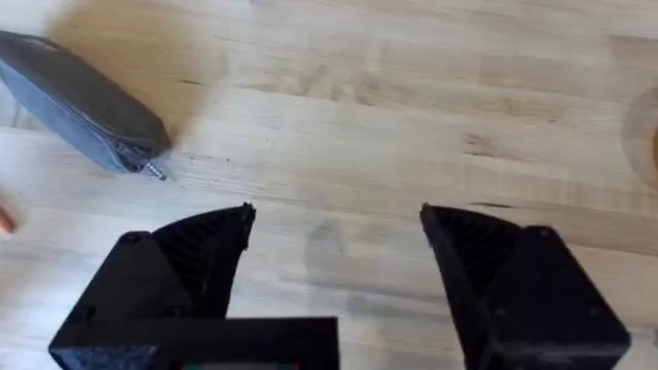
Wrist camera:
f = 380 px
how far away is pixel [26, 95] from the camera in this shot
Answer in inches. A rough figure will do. 16 in
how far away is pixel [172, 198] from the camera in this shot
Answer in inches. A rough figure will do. 18 in
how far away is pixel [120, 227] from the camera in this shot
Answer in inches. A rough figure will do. 18 in
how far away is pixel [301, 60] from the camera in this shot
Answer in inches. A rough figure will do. 19 in
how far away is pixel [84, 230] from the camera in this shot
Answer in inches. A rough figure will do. 18 in
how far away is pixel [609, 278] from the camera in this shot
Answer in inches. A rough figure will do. 17 in
